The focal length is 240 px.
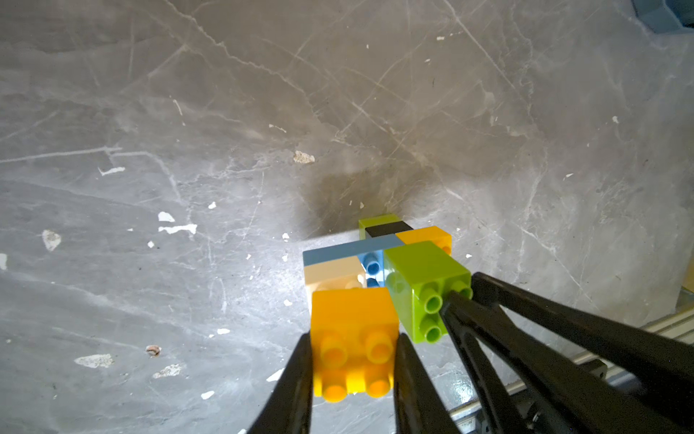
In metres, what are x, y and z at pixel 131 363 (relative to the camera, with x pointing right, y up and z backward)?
(-0.167, -0.109, -0.186)

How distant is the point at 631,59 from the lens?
0.23m

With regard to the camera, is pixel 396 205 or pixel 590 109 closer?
pixel 396 205

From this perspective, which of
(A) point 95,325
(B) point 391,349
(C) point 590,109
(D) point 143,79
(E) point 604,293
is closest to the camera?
(B) point 391,349

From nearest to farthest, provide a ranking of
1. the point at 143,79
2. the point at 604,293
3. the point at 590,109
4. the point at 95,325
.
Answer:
the point at 143,79, the point at 95,325, the point at 590,109, the point at 604,293

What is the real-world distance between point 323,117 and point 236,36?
69 millimetres

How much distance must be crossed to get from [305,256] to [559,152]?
258mm

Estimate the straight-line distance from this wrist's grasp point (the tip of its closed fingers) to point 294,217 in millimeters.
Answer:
111

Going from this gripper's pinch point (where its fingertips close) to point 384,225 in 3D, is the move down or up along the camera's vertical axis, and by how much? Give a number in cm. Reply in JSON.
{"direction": "up", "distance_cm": 4.1}

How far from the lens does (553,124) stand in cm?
22.3

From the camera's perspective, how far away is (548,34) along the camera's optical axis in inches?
7.90

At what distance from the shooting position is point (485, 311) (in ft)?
0.34

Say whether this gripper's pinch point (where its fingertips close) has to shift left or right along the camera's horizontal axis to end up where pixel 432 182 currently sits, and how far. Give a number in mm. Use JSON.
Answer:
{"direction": "right", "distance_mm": 72}

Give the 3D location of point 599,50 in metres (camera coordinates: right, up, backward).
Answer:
(0.225, 0.135, -0.216)

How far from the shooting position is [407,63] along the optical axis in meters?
0.18

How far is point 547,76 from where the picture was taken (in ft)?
0.69

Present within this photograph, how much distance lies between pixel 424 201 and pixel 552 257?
177 millimetres

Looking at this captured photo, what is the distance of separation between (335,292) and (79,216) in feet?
0.58

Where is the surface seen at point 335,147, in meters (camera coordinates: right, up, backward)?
(-0.010, 0.046, -0.182)

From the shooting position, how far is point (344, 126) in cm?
18.0

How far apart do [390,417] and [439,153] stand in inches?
10.57

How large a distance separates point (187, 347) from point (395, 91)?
0.816 feet

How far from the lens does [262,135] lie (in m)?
0.17

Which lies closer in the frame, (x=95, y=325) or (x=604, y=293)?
(x=95, y=325)

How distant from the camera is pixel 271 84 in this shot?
0.531 ft

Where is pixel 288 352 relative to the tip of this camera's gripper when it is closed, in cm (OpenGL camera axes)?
(-5.4, -6.7, -12.1)

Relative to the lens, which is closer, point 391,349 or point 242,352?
point 391,349
